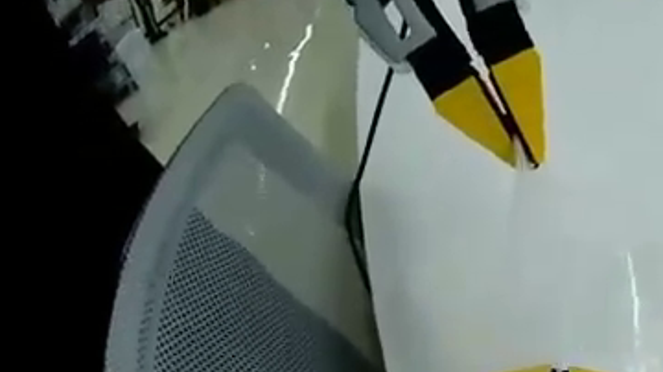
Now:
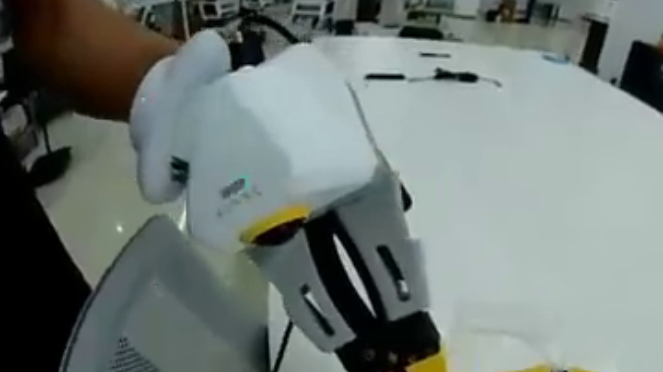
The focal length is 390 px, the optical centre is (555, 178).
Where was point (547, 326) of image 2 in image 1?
[651, 154]
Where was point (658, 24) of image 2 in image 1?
out of view
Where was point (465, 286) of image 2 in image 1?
[563, 120]
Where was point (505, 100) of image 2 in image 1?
out of view
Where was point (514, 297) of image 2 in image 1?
[615, 128]
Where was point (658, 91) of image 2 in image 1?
out of view
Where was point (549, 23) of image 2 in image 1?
out of view
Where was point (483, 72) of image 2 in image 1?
out of view
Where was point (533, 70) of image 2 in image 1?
out of view
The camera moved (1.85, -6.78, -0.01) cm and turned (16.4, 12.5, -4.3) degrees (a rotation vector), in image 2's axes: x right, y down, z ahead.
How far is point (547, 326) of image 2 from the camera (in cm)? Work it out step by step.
Same point in image 1: (651, 154)
Lens distortion: too large to triangulate
Depth ≈ 40.7 cm
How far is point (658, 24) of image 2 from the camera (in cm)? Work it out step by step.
Same point in image 1: out of view, so can't triangulate
Depth ≈ 276.5 cm
